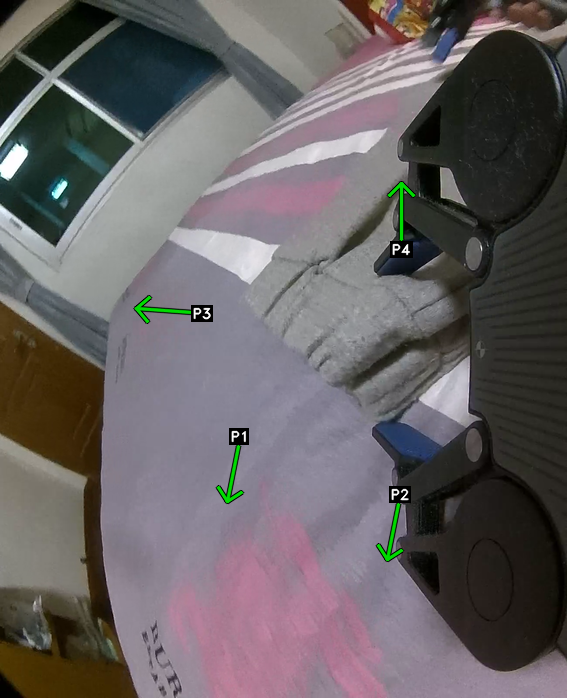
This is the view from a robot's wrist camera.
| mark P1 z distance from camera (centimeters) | 17.7 |
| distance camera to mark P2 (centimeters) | 10.3 |
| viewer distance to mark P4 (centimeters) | 19.3 |
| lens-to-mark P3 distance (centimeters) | 68.9 |
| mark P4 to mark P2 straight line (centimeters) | 21.6 |
